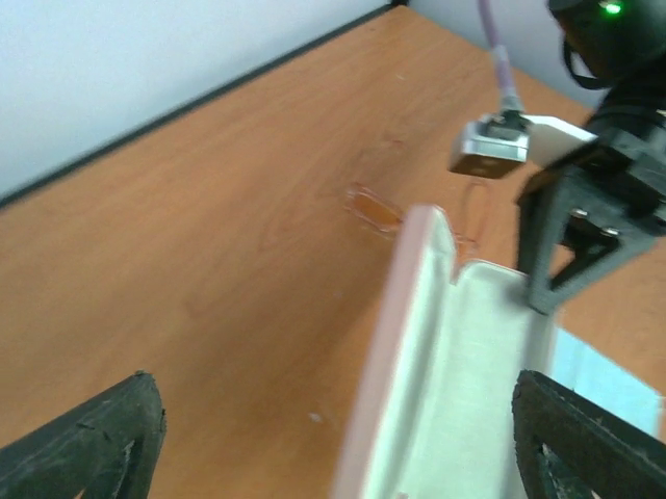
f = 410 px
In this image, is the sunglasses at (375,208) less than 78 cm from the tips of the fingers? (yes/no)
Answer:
Yes
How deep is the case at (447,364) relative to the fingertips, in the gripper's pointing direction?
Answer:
Approximately 10.8 cm.
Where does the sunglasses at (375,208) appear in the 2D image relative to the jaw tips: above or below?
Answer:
Above.
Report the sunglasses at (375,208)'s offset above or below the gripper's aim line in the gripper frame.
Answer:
8.0 cm down.
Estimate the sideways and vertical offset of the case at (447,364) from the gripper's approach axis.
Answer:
6.3 cm right, then 8.1 cm down.
